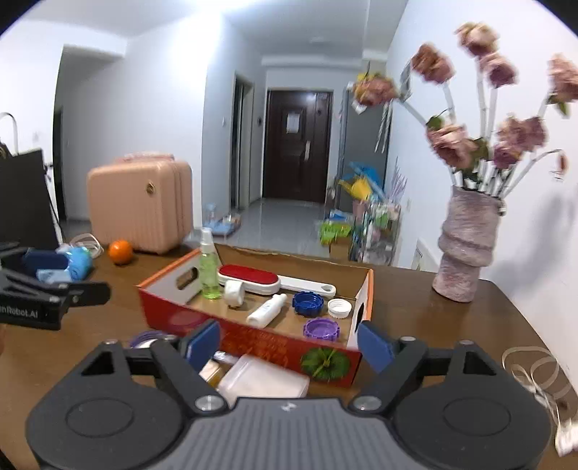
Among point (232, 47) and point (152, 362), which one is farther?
point (232, 47)

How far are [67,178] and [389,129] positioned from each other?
4.616 meters

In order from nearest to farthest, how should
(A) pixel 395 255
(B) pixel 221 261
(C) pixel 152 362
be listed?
(C) pixel 152 362 → (B) pixel 221 261 → (A) pixel 395 255

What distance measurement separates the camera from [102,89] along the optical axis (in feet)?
7.812

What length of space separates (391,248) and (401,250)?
22.6 cm

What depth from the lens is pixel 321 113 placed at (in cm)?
414.9

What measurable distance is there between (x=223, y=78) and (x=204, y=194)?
1472 mm

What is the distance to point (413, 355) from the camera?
3.08 inches

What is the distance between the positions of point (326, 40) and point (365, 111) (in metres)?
1.497

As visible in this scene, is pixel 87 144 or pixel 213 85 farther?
pixel 87 144

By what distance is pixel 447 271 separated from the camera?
506 mm

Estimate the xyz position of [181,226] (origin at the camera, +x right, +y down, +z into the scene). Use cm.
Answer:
(-28.1, -8.9, 65.0)

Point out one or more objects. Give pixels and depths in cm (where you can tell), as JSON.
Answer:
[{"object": "open orange-and-red cardboard box", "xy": [253, 336], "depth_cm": 30.6}, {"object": "red lint brush", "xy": [249, 278], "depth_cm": 49.1}, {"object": "green spray bottle", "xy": [208, 268], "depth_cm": 44.7}, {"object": "purple cap", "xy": [320, 329], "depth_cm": 38.3}, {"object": "brown wooden table", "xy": [452, 325], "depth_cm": 42.2}, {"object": "clear plastic container", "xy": [264, 380]}]

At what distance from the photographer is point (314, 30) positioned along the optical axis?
2.531 metres

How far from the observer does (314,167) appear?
4546 millimetres

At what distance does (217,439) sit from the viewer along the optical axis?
0.143 ft

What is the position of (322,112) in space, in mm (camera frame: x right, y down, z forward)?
(556, -2575, 4140)

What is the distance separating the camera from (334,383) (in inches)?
11.91
